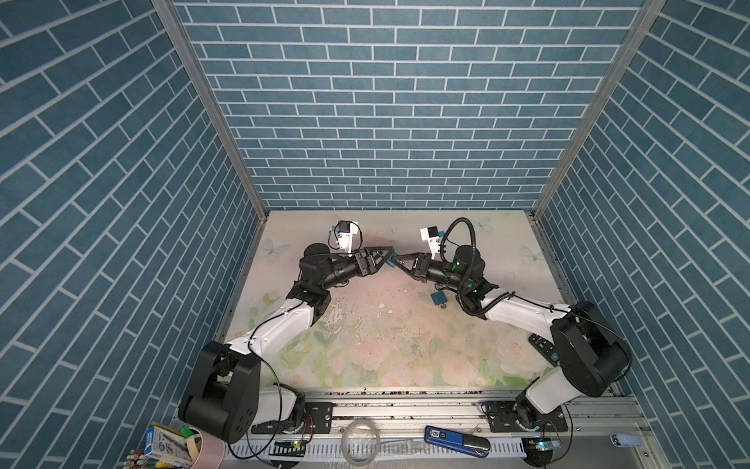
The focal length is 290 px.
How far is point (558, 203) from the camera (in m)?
1.14
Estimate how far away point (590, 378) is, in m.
0.45
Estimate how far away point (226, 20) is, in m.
0.74
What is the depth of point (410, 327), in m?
0.92
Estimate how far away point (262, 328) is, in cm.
50.7
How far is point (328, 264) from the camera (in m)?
0.64
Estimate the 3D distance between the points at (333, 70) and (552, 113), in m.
0.71
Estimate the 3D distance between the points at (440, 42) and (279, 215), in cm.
87.4
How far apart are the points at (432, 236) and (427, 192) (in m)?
0.47
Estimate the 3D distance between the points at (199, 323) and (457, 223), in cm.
80.1
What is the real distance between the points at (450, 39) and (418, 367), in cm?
91.9
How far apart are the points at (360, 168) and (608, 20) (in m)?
0.82
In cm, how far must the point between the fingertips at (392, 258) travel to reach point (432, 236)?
12.3
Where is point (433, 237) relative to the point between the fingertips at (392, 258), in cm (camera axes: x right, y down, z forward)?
10.8, -5.9, -1.5
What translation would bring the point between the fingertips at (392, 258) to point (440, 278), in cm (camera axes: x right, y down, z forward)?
12.1, 4.5, -5.1
